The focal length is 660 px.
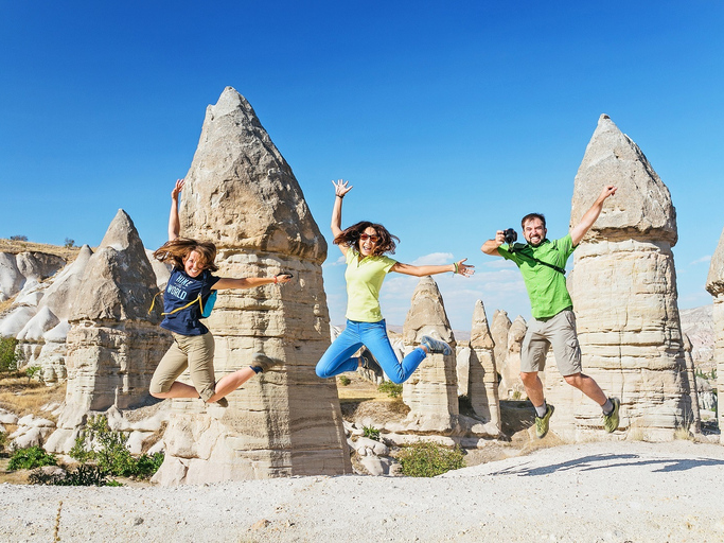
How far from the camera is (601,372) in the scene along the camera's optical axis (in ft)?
34.6

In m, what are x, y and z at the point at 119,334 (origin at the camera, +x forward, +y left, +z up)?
(17.00, 6.20, -1.61)

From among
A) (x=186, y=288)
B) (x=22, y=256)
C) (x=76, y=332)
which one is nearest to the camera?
(x=186, y=288)

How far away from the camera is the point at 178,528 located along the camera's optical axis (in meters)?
4.55

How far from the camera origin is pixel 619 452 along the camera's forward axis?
8.35 metres

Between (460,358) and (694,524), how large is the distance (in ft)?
63.9

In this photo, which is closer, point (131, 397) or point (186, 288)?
point (186, 288)

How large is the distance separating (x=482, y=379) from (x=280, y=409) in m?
16.3

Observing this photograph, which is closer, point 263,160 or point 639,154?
point 263,160

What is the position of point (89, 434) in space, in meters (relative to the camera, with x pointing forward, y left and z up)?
(15.96, 6.53, -3.90)

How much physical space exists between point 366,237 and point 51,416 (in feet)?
53.1

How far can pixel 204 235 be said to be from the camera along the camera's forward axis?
28.7 feet

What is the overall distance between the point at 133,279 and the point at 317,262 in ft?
33.2

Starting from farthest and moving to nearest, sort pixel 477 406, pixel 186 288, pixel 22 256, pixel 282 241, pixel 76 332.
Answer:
1. pixel 22 256
2. pixel 477 406
3. pixel 76 332
4. pixel 282 241
5. pixel 186 288

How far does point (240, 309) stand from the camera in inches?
336

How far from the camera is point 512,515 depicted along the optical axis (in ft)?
16.1

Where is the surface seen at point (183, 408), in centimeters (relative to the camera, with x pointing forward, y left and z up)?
(888, 238, -184)

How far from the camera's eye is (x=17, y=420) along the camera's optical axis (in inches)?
811

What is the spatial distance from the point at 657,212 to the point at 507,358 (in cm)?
2538

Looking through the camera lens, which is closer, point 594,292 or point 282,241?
point 282,241

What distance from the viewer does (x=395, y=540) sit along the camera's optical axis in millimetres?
4435

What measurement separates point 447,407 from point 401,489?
14991mm

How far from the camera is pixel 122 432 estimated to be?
52.0 ft
